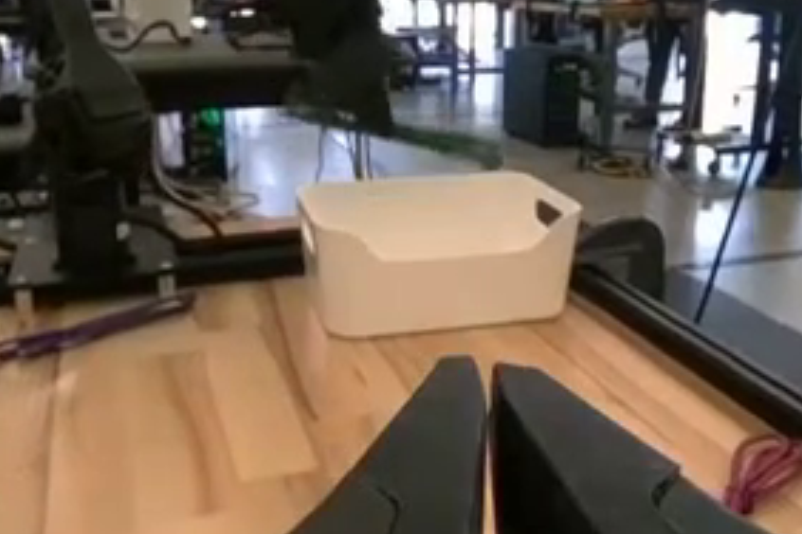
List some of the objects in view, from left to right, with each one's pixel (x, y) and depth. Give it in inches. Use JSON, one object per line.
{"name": "white plastic bin", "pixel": [538, 293], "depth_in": 26.4}
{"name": "black computer tower", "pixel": [541, 109], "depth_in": 191.6}

